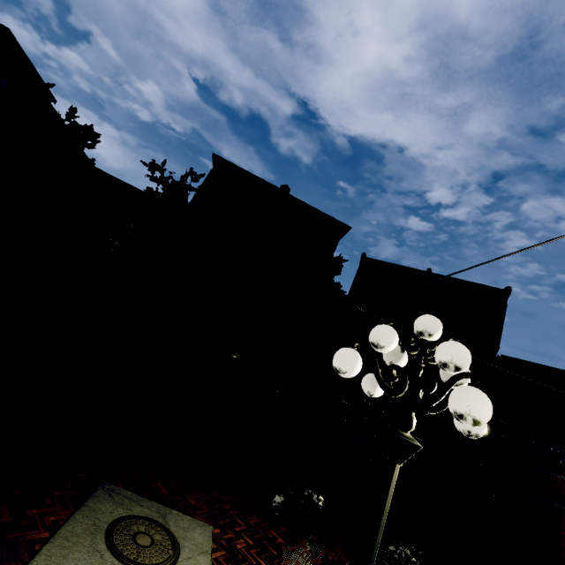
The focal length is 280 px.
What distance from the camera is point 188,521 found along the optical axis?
15.9 ft

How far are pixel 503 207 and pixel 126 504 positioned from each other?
102674 millimetres

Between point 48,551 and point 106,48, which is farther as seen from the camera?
point 106,48

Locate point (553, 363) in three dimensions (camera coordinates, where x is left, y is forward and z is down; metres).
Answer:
(-68.78, 71.81, 20.53)

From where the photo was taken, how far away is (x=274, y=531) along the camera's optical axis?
582 centimetres

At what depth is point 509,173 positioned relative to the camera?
79000mm

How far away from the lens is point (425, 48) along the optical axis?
7981cm

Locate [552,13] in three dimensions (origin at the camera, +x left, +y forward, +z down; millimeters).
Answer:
(-66530, 69688, -66312)

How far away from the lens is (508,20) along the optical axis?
72938 mm

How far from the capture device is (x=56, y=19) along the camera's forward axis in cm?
7462

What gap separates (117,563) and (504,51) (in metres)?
114

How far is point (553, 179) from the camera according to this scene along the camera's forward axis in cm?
7500

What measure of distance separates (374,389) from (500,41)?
4412 inches

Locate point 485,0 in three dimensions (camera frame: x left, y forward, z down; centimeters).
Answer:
(-5285, 7338, -7326)

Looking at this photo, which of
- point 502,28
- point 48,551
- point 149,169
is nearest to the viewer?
point 48,551

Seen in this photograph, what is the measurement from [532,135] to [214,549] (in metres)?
108

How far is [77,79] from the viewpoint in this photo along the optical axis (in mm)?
79250

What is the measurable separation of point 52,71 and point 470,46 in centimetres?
11441

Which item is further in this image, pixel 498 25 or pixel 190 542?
pixel 498 25

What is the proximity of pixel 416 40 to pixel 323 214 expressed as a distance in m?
92.7

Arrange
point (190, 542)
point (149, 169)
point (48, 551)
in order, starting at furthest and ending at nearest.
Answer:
point (149, 169) > point (190, 542) > point (48, 551)

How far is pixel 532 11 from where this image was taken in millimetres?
70812

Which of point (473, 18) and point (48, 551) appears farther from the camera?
point (473, 18)
